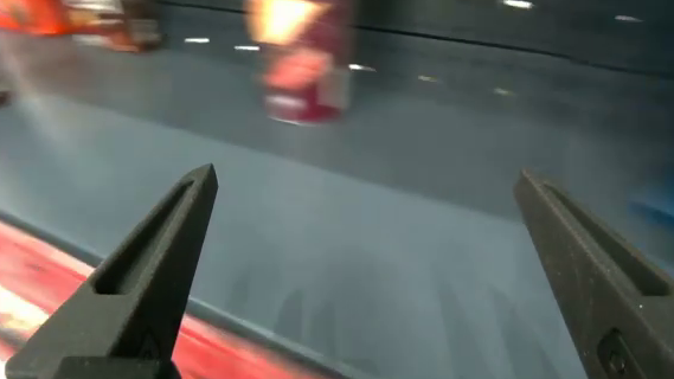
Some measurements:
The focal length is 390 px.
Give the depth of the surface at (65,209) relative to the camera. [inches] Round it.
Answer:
Approx. 10 in.
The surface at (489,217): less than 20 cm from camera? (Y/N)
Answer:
N.
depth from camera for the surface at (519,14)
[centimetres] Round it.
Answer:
Approx. 36 cm.
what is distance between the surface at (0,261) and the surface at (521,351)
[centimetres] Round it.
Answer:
Approx. 32 cm.
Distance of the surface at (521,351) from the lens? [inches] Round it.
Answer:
Approx. 7 in.
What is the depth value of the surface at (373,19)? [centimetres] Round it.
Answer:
Approx. 41 cm.
